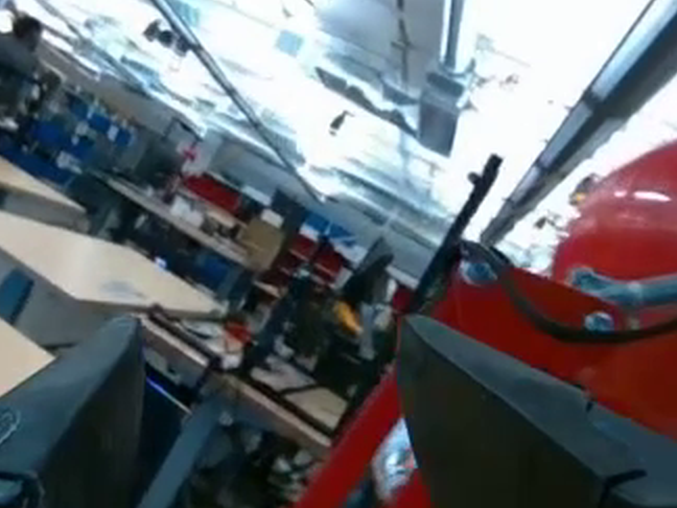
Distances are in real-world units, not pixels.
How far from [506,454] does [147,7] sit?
587.4cm

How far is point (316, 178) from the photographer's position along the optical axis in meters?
5.665

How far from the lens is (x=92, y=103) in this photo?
5.089m

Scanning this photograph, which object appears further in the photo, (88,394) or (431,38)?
(431,38)

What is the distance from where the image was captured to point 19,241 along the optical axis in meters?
2.249

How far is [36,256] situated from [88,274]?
261mm

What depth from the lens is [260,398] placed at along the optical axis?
225.3cm

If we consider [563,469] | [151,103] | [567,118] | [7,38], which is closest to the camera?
[563,469]

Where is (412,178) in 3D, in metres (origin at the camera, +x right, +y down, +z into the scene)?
(0.561, -0.607, 5.606)

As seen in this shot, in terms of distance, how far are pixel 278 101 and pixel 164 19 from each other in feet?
3.837

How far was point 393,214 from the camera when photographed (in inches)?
220.74

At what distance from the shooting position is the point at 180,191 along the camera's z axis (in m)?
5.376

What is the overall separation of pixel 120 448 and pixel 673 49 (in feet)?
8.119

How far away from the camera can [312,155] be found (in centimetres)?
567.8

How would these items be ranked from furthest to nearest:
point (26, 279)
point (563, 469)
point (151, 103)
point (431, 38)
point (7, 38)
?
point (151, 103) > point (431, 38) > point (7, 38) > point (26, 279) > point (563, 469)

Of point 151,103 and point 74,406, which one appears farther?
point 151,103

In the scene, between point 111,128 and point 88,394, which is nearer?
point 88,394

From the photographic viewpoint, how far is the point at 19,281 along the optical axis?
2.219 meters

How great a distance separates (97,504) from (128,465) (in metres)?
0.017

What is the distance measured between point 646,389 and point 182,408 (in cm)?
226.2

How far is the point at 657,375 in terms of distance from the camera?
237 millimetres

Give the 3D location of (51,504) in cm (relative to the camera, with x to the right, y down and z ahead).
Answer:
(-2.6, 2.3, 5.8)

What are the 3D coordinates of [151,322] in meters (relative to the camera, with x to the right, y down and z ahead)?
(-0.668, 0.246, 2.348)
